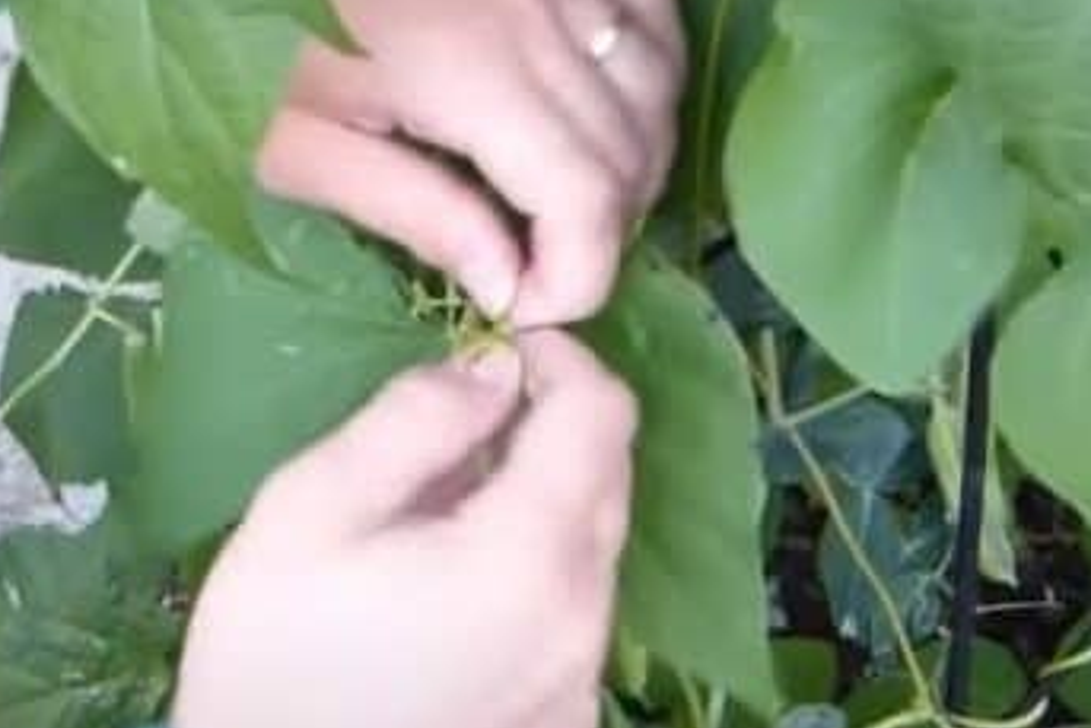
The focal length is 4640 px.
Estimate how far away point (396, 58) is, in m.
1.119
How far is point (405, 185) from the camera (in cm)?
112.5
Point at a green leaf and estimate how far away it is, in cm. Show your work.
Position in the image: (688, 484)
Edges: (653, 255), (717, 685)
Size in the image = √((717 - 653)² + (685 - 255)²) = 435 px
Physical size ≈ 10.5 cm
Distance = focal length × physical size / size in the image = 4640 × 10.5 / 435 = 112.0 cm
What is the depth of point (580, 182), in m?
1.109
